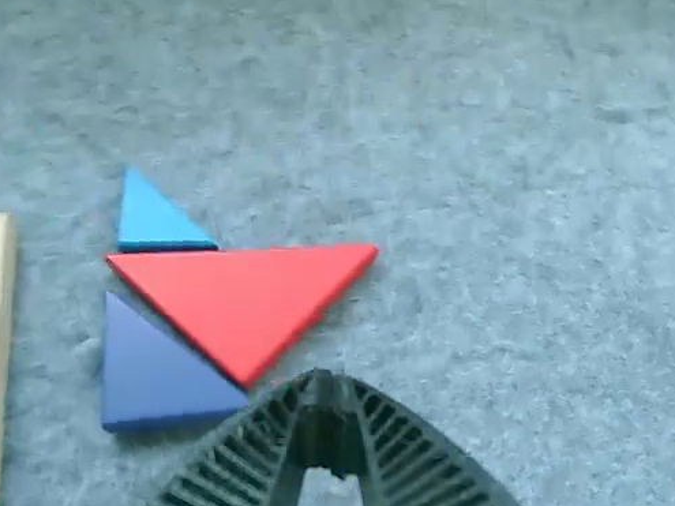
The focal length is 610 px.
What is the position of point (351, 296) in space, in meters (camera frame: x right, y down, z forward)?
(0.005, 0.016, 0.222)

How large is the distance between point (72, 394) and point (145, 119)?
112mm

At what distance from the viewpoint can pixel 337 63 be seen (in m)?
0.274

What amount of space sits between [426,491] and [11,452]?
0.512ft

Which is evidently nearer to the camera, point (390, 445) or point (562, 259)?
point (390, 445)

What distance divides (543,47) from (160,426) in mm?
230

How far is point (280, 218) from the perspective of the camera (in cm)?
23.6

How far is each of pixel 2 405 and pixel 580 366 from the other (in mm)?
192

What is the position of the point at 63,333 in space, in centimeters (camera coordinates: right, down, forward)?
(-9.2, 2.7, 21.2)

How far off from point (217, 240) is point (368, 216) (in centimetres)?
5.8

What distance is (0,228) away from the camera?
0.719 feet

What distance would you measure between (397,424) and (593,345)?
137 mm

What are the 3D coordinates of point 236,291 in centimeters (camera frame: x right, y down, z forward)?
(-3.4, 1.3, 21.0)

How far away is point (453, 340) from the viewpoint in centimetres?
21.5

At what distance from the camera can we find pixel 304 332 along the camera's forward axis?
214mm

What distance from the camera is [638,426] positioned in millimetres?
204

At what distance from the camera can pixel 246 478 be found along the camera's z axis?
0.311 feet

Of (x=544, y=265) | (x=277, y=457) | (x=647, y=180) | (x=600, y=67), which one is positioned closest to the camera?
(x=277, y=457)

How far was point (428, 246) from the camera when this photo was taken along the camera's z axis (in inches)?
9.15

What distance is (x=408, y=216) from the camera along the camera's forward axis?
9.39 inches

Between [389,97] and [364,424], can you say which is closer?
[364,424]

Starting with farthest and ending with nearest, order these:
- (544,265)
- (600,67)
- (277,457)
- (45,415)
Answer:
(600,67), (544,265), (45,415), (277,457)

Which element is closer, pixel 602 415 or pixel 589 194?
pixel 602 415
